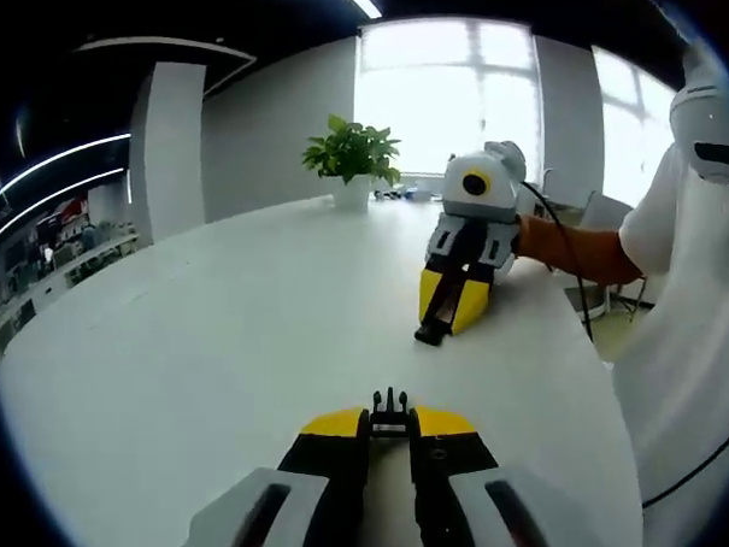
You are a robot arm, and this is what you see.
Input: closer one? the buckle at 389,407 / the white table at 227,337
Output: buckle
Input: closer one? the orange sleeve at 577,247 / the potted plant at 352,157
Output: orange sleeve
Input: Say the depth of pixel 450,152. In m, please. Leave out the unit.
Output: 1.975
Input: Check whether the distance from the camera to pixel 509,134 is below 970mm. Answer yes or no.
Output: no
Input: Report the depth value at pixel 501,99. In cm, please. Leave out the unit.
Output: 159.2
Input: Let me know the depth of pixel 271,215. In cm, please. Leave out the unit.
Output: 89.0
